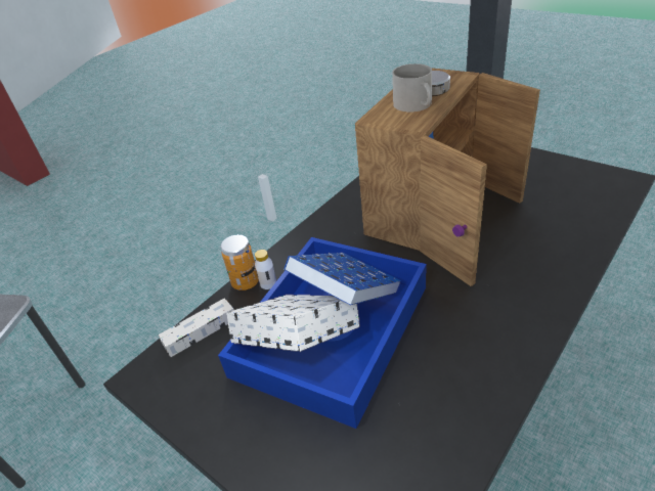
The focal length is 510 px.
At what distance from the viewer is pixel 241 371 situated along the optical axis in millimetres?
1034

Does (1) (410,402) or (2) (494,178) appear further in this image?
(2) (494,178)

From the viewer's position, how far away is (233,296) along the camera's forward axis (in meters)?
1.273

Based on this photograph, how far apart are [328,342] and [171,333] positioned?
1.149ft

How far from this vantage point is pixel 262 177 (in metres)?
2.468

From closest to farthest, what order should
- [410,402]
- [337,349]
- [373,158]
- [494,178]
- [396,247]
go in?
[410,402] → [337,349] → [373,158] → [396,247] → [494,178]

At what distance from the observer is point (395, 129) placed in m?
1.154

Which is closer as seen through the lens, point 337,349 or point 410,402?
point 410,402

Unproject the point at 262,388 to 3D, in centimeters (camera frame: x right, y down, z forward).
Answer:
(-13.1, 28.8, 103.5)

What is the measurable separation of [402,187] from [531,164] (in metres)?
0.575

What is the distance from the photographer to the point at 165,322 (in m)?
2.160

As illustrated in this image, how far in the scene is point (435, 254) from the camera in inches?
49.90

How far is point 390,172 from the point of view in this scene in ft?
4.017

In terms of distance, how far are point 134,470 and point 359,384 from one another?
43.18 inches

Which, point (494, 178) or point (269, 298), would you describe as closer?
point (269, 298)

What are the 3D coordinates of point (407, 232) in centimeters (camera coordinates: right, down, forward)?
(20.5, -3.3, 131.2)

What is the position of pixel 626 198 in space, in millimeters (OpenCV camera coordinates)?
(813, -126, 1396)

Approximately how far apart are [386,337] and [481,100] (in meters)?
0.727

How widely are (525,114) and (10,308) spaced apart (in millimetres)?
1634

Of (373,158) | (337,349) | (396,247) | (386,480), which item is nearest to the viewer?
(386,480)

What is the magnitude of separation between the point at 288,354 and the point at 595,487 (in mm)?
1026

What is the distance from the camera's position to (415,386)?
3.335ft

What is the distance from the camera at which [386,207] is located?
1.298 meters
